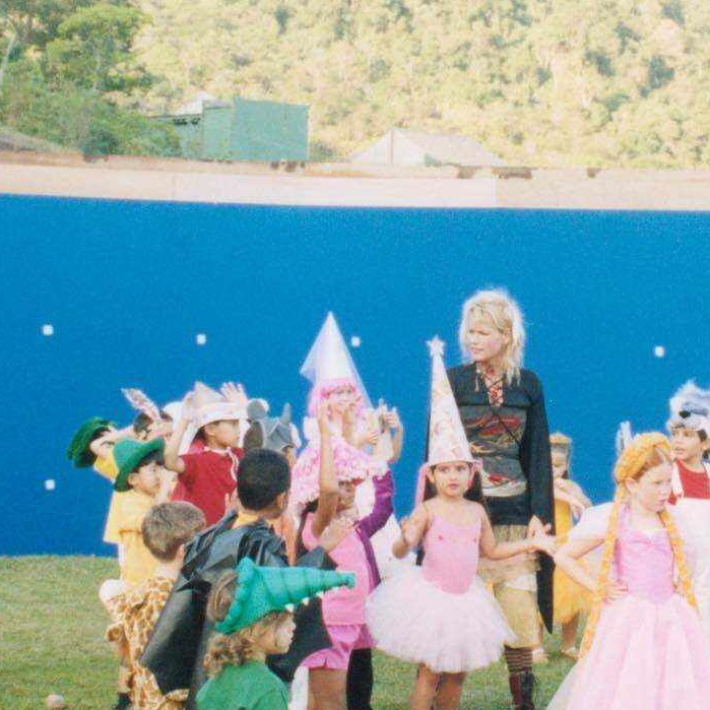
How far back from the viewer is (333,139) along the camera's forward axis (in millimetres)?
44964

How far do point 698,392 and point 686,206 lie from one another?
456 cm

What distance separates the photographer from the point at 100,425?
8061 millimetres

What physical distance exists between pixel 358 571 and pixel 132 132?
27105 mm

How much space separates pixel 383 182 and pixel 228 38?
3480 centimetres

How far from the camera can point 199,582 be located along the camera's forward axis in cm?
504

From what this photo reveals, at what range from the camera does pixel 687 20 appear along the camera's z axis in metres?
48.3

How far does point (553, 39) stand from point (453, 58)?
2.75 meters

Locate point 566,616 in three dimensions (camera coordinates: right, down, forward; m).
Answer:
(1.03, 1.27, 8.73)

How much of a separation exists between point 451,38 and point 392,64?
1947 millimetres

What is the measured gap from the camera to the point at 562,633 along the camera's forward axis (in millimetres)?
9050

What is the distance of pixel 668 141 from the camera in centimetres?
4304

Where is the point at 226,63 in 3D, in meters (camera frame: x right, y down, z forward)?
(-3.38, -7.62, 46.36)

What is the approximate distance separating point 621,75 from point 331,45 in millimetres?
7894

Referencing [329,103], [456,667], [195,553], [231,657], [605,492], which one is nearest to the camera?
[231,657]

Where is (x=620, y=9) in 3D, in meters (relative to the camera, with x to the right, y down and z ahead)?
(7.25, -9.44, 47.96)

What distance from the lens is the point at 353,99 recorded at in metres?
45.8

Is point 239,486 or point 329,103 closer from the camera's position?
point 239,486

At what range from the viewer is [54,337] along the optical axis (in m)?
12.8

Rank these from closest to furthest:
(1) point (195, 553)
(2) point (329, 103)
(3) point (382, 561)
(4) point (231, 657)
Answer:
1. (4) point (231, 657)
2. (1) point (195, 553)
3. (3) point (382, 561)
4. (2) point (329, 103)

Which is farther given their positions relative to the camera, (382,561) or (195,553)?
(382,561)

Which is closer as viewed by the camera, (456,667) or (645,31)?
(456,667)

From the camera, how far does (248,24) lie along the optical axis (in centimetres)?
4791
